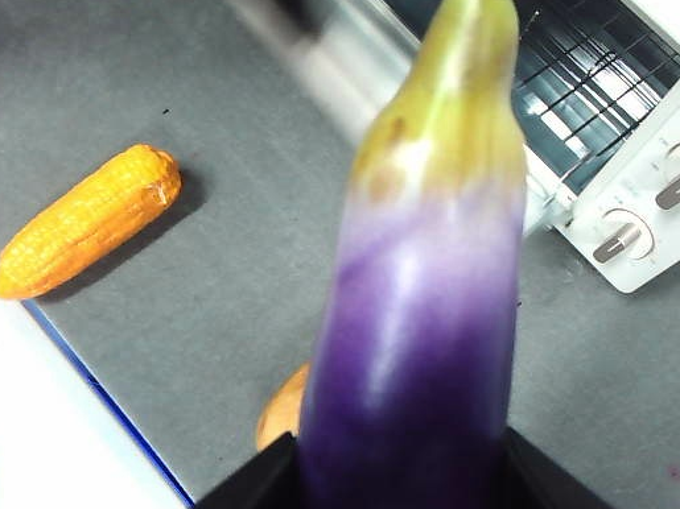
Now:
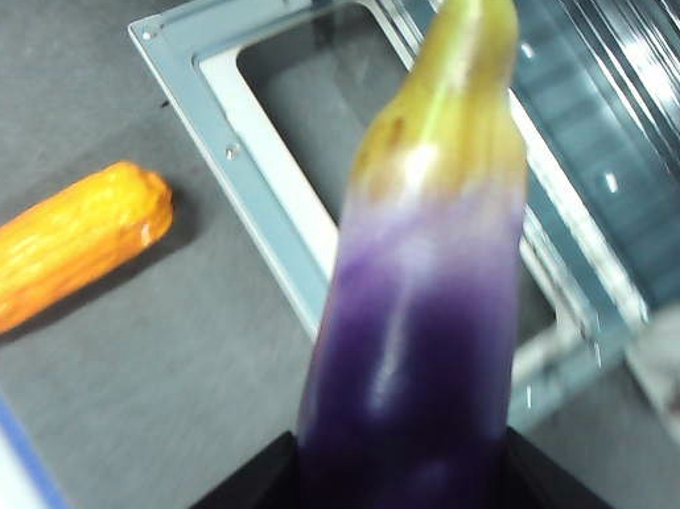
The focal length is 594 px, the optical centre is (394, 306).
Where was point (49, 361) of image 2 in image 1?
[101, 305]
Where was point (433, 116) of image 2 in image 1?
moved
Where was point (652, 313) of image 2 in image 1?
[572, 189]
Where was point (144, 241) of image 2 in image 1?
[162, 200]
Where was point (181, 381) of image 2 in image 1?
[206, 309]
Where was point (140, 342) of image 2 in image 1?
[170, 283]
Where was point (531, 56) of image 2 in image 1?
hidden
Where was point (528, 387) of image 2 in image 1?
hidden
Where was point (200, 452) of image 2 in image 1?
[228, 361]
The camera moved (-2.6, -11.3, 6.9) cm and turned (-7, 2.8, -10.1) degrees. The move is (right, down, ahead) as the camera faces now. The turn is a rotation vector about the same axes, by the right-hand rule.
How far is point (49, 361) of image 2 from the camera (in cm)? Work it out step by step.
Same point in image 1: (101, 305)
Lens distortion: small
Corrected for the turn = (101, 305) rotated by (7, -2.8, 10.1) degrees = (71, 175)
Disparity in y = 175 - 361 = -186 px
Pixels from centre = 175 - 306 = -131 px
Depth = (focal length × move down - pixels from centre × move ahead) / disparity = (594 × (-11.3) - (-131) × 6.9) / (-186) = (-6712.2 - (-903.9)) / (-186) = -5808.3 / (-186) = 31.2 cm
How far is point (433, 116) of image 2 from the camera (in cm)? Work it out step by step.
Same point in image 1: it moved, so can't triangulate
Depth ≈ 10.2 cm
